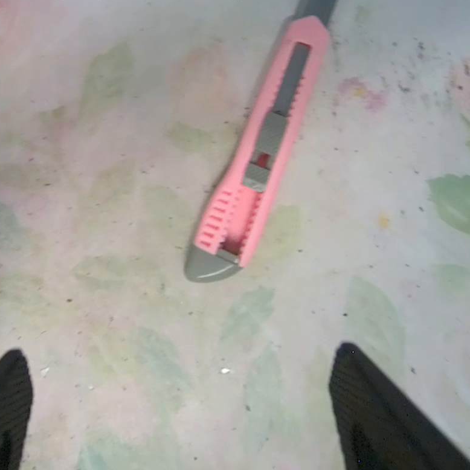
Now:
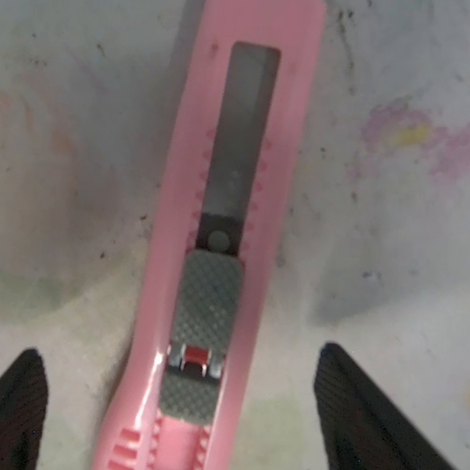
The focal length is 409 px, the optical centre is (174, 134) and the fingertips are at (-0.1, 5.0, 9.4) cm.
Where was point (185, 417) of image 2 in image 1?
[253, 185]
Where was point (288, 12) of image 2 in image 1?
[316, 34]
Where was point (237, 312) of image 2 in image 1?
[283, 142]
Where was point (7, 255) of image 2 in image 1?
[184, 116]
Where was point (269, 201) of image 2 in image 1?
[302, 98]
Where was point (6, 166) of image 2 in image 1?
[195, 77]
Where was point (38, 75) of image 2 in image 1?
[217, 45]
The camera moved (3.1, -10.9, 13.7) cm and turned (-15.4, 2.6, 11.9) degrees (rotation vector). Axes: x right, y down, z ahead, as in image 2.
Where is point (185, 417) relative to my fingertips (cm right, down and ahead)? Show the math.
In image 1: (253, 185)
Lens distortion: small
With the camera's turn undone = (253, 185) rotated by (15.4, -2.6, -11.9) degrees = (232, 60)
Parallax in y = 60 − 417 = -357 px
Pixels from centre = 60 − 134 = -74 px
Depth = (focal length × move down − pixels from centre × move ahead) / parallax = (409 × (-10.9) − (-74) × 13.7) / (-357) = (-4458.1 − (-1013.8)) / (-357) = -3444.3 / (-357) = 9.6 cm
Right of the camera ≈ 0.3 cm
Down from the camera ≈ 6.3 cm
From the fingertips = (right, down, depth) − fingertips = (0.3, 6.3, 9.6) − (-0.1, 5.0, 9.4) = (0.4, 1.3, 0.2) cm
Between the fingers? maybe
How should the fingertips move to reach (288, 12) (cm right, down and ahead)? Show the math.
In image 1: (316, 34)
Lens distortion: small, but non-square pixels can throw off triangulation
Estimated depth ≈ 8.7 cm
Right of the camera ≈ 2.4 cm
Down from the camera ≈ -2.4 cm
From the fingertips = (right, down, depth) − fingertips = (2.4, -2.4, 8.7) − (-0.1, 5.0, 9.4) = (2.5, -7.4, -0.7) cm
Between the fingers? no
